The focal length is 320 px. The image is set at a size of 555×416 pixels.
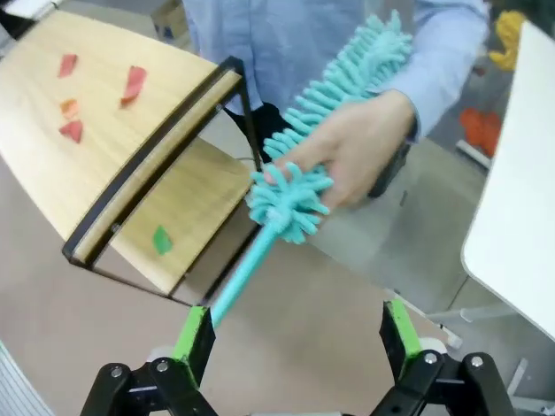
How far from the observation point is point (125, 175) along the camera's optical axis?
9.51 inches

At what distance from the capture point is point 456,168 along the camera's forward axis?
54.49 inches

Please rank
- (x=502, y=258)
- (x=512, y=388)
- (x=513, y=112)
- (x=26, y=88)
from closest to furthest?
(x=26, y=88)
(x=502, y=258)
(x=513, y=112)
(x=512, y=388)

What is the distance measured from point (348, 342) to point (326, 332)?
0.039m

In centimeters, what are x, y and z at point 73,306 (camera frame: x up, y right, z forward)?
(-20.3, -42.2, 55.7)

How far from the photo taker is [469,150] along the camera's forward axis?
4.426ft

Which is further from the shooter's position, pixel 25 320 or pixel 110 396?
pixel 25 320

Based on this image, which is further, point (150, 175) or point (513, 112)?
point (513, 112)

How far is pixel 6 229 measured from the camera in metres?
0.657

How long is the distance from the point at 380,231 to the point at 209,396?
104.3 cm

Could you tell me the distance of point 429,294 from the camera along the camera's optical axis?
120.3 cm

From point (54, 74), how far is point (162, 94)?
185 millimetres

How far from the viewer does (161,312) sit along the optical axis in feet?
1.748

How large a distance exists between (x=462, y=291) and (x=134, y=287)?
1247 millimetres

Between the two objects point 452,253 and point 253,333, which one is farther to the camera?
point 452,253

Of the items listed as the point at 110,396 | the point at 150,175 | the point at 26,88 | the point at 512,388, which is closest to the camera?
the point at 110,396

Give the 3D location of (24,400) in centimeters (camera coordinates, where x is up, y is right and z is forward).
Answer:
(-47.5, -62.8, 51.1)

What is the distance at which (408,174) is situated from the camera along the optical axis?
1405 millimetres

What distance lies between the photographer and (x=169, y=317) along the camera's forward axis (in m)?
0.528

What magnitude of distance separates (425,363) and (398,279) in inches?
49.85

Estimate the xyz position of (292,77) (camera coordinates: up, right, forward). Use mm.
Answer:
(208, 25, 486)

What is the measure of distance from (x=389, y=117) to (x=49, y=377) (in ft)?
2.526

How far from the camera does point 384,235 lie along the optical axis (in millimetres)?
1319
